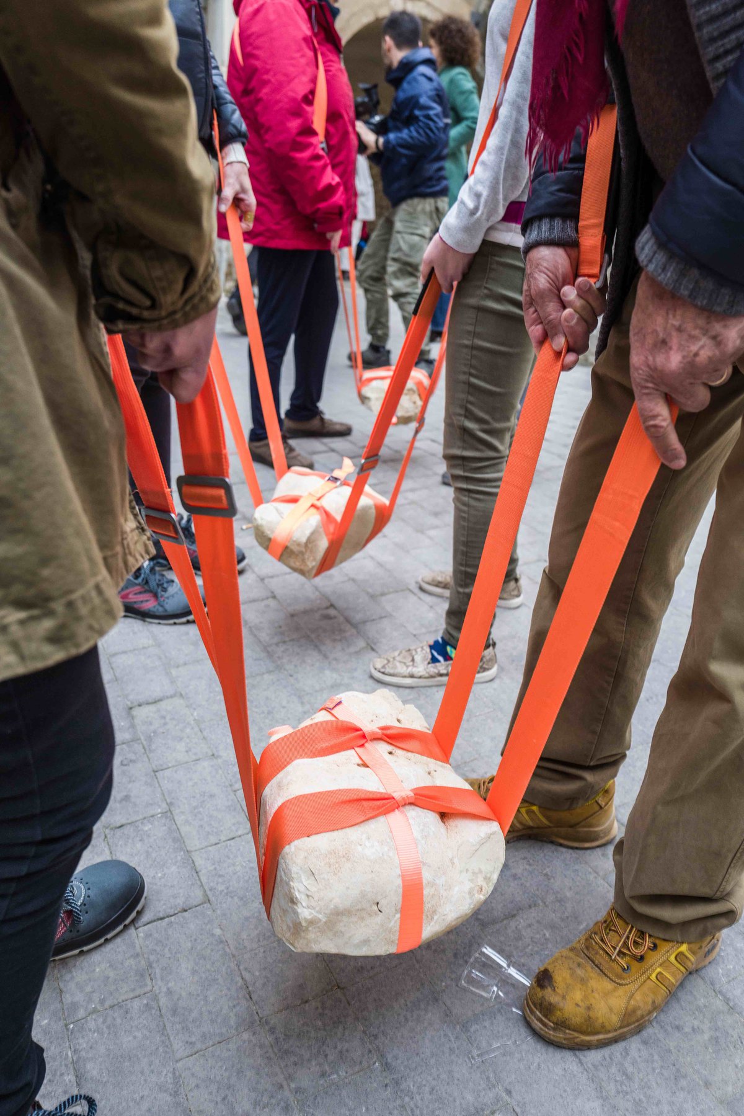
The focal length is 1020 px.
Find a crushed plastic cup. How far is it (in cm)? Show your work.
Pixel: (500, 999)
Edges: (488, 945), (502, 1048)
Apparent size = √((502 - 488)² + (1048 - 945)²) = 104 px
Physical size ≈ 14.3 cm
Depth = focal length × physical size / apparent size = 1020 × 14.3 / 104 = 140.2 cm
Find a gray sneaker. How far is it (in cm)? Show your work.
Pixel: (426, 665)
Edges: (369, 669), (495, 662)
Apparent size = √((495 - 369)² + (669 - 662)²) = 126 px
Physical size ≈ 26.0 cm
Depth = focal length × physical size / apparent size = 1020 × 26.0 / 126 = 210.5 cm
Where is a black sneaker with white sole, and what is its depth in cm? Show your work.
Pixel: (98, 906)
Edges: (51, 959), (132, 868)
Apparent size = √((132 - 51)² + (959 - 868)²) = 122 px
Physical size ≈ 17.3 cm
Depth = focal length × physical size / apparent size = 1020 × 17.3 / 122 = 144.6 cm
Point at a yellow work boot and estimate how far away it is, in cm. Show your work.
Pixel: (609, 983)
Edges: (529, 1021), (718, 934)
Apparent size = √((718 - 529)² + (1021 - 934)²) = 208 px
Physical size ≈ 28.1 cm
Depth = focal length × physical size / apparent size = 1020 × 28.1 / 208 = 137.8 cm
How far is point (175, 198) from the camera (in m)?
0.847
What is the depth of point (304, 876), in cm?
118.8
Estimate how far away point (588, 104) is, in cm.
125.9
